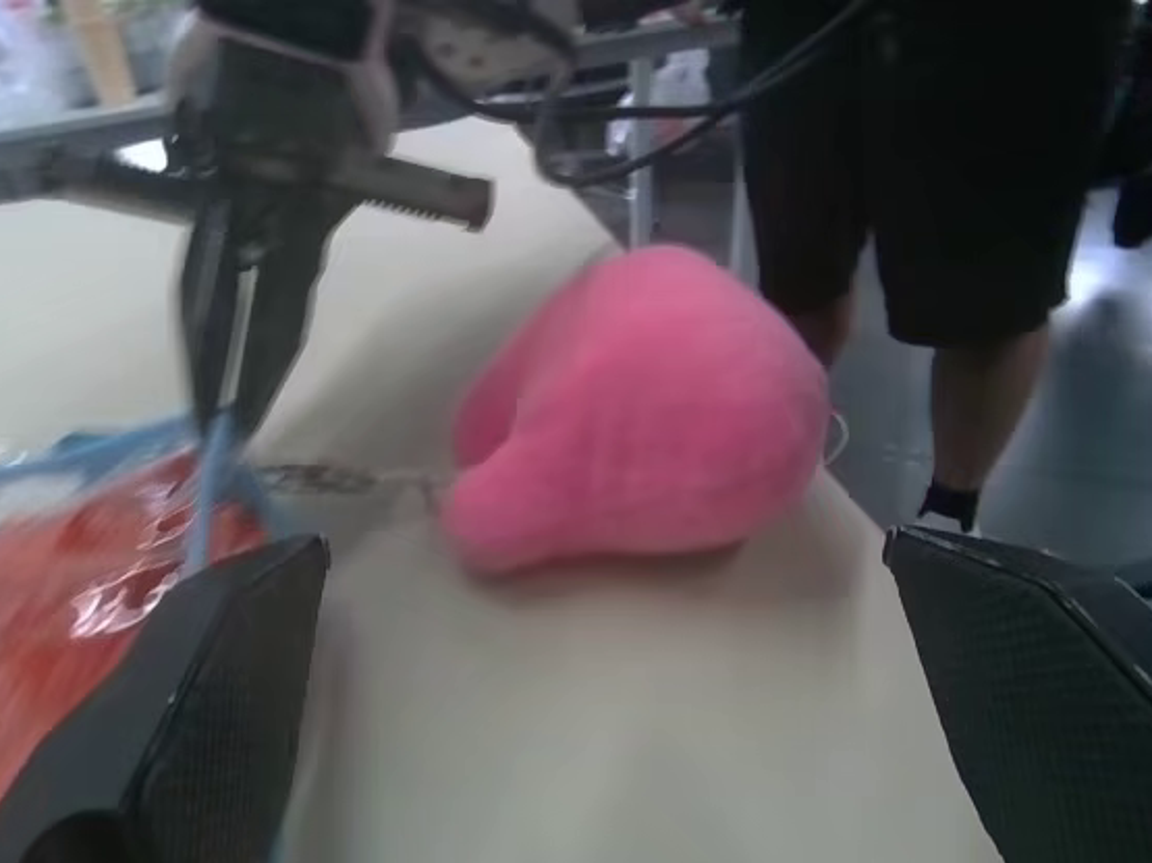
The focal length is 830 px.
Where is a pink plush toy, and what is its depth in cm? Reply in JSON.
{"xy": [652, 415], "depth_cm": 17.7}
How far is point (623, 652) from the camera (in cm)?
18.0
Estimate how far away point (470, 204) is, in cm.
23.8
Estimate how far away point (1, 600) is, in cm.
18.8
